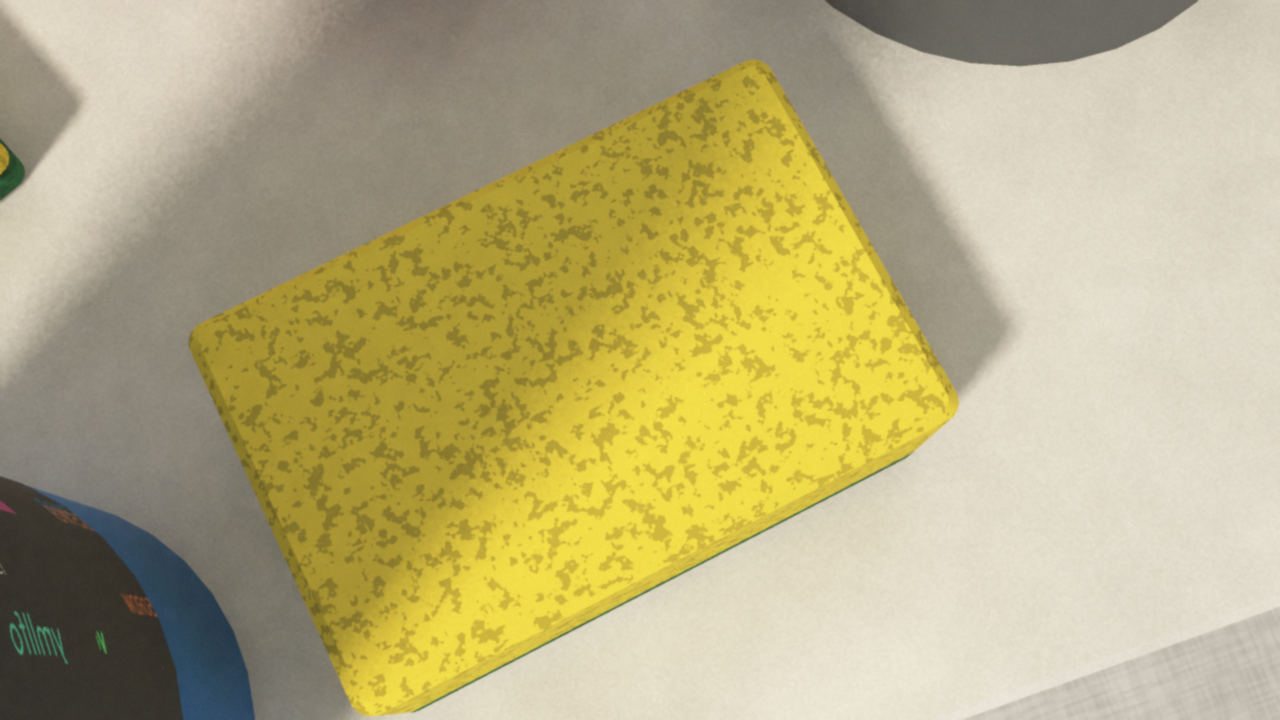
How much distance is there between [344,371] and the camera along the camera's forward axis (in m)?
0.22

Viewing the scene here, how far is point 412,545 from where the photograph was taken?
0.710 ft

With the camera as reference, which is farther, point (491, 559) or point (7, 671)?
point (491, 559)

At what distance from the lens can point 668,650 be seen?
0.25 metres

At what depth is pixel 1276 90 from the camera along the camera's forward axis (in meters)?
0.28

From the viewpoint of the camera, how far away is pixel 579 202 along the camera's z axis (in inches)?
8.99

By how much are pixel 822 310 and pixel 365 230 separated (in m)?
0.09

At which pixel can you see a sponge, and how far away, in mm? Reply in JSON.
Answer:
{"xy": [569, 388], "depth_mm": 222}

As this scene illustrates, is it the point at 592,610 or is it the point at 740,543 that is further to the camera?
the point at 740,543

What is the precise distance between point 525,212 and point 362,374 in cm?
3.6

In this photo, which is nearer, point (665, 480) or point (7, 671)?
point (7, 671)

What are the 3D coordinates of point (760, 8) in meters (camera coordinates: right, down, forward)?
(0.023, -0.068, 0.280)

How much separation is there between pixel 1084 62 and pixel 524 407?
13.4 centimetres

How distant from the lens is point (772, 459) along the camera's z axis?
8.63 inches

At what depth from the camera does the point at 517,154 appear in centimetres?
27.3

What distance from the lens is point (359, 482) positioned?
219 mm

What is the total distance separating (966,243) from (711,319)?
6.9 centimetres

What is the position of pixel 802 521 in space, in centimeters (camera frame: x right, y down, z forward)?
(2.9, 2.9, 25.8)
